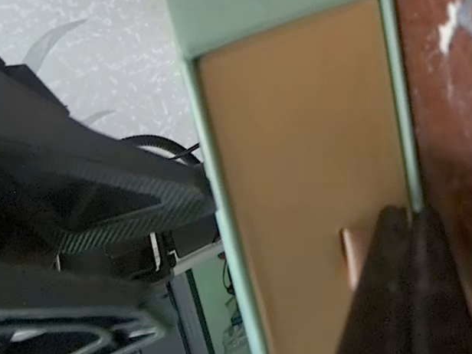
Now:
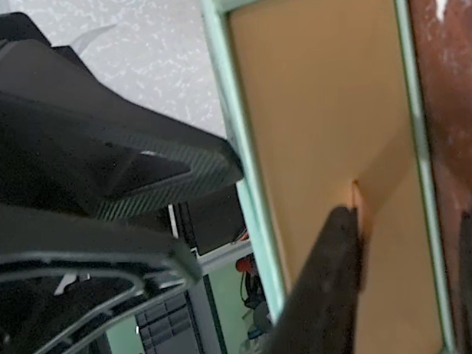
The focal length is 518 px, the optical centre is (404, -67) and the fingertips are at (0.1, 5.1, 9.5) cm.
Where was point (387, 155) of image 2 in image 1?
[377, 197]
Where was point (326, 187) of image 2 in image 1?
[312, 236]
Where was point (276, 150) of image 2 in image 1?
[253, 202]
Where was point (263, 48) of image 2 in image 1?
[237, 95]
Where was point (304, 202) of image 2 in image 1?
[285, 254]
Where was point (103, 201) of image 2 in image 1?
[66, 233]
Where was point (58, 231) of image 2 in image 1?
[12, 286]
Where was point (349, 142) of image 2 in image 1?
[340, 189]
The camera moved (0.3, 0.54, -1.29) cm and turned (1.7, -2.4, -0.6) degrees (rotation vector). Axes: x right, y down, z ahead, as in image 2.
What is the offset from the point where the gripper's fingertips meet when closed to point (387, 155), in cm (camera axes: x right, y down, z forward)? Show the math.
In image 1: (377, 197)
Lens distortion: small
With the camera's turn undone = (377, 197) rotated by (-1.7, 2.4, 0.6) degrees = (396, 216)
Shift in y = 216 − 155 = 61 px
Pixels from centre = 216 − (-67) = 283 px
Depth = (focal length × move down − pixels from centre × move ahead) / shift = (518 × 0.54 − 283 × (-1.29)) / 61 = (279.72 − (-365.07)) / 61 = 644.79 / 61 = 10.6 cm
Right of the camera ≈ -0.4 cm
Down from the camera ≈ 4.2 cm
From the fingertips = (right, down, depth) − fingertips = (-0.4, 4.2, 10.6) − (0.1, 5.1, 9.5) = (-0.5, -0.9, 1.1) cm
Would the fingertips close on that exact spot? maybe
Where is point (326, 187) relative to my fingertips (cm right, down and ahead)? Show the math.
In image 1: (312, 236)
Lens distortion: small
With the camera's turn undone = (312, 236) rotated by (-1.7, 2.4, 0.6) degrees = (330, 254)
Shift in y = 254 − 187 = 67 px
Pixels from centre = 254 − (-67) = 321 px
Depth = (focal length × move down − pixels from centre × move ahead) / shift = (518 × 0.54 − 321 × (-1.29)) / 67 = (279.72 − (-414.09)) / 67 = 693.81 / 67 = 10.4 cm
Right of the camera ≈ -1.6 cm
Down from the camera ≈ 4.8 cm
From the fingertips = (right, down, depth) − fingertips = (-1.6, 4.8, 10.4) − (0.1, 5.1, 9.5) = (-1.7, -0.3, 0.9) cm
Would the fingertips close on that exact spot? maybe
